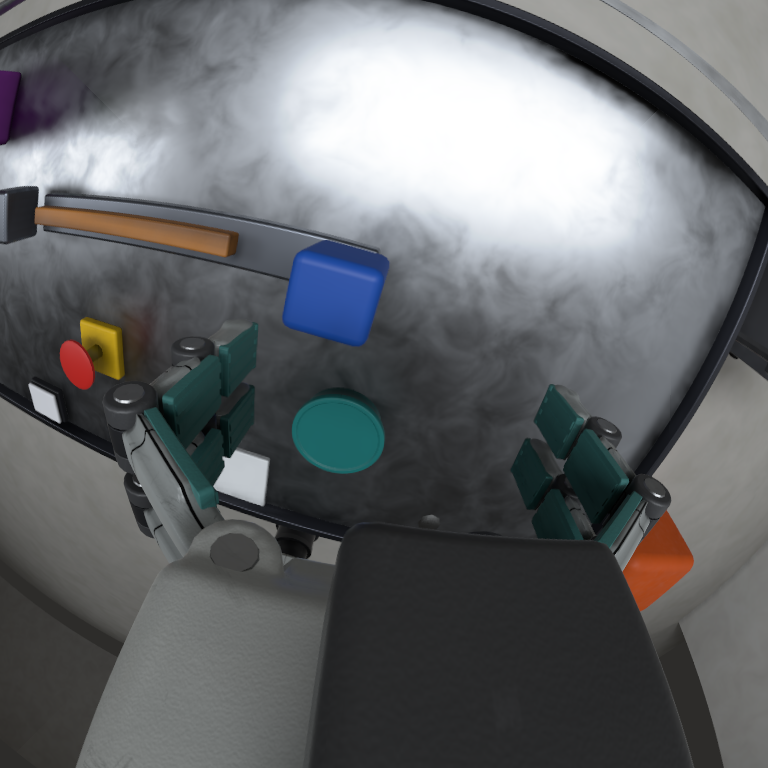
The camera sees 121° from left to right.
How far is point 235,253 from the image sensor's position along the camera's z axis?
308mm

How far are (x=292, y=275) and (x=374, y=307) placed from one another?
56 mm

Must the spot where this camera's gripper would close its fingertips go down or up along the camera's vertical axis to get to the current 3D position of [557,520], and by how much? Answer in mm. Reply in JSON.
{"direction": "down", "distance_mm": 41}

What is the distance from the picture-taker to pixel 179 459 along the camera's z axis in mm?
63

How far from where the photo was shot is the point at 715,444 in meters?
1.442

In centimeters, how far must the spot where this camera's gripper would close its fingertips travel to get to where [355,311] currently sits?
9.4

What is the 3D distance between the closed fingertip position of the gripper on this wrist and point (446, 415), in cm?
27.4

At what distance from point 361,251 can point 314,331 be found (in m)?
0.074

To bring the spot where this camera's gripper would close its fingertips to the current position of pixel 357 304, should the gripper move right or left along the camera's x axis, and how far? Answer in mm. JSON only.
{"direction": "left", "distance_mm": 22}

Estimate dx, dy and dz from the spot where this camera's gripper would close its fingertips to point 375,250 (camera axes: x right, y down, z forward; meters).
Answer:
(-0.013, -0.124, 0.153)

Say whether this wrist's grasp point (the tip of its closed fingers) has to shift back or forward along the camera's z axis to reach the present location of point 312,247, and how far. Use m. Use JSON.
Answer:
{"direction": "forward", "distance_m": 0.075}

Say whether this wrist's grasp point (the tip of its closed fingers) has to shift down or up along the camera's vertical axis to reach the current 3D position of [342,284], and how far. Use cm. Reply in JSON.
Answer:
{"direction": "up", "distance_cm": 6.9}

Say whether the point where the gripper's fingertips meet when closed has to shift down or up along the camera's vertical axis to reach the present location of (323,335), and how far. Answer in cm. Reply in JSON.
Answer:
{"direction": "up", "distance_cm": 4.0}

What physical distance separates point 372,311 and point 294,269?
5.6cm

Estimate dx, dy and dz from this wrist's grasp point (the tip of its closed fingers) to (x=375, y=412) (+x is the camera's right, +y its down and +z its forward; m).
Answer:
(-0.015, 0.023, 0.251)

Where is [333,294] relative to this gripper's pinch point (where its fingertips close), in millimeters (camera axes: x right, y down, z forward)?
(-37, -64, 70)

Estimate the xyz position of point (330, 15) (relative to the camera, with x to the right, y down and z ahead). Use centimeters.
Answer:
(-5.1, -35.0, 21.7)

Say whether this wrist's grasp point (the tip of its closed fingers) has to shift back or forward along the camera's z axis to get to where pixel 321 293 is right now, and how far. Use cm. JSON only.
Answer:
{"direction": "forward", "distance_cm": 7.0}

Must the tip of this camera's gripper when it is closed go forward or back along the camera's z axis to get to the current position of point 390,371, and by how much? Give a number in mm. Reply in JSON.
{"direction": "forward", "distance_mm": 243}

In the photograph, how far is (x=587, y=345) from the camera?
14.18 inches
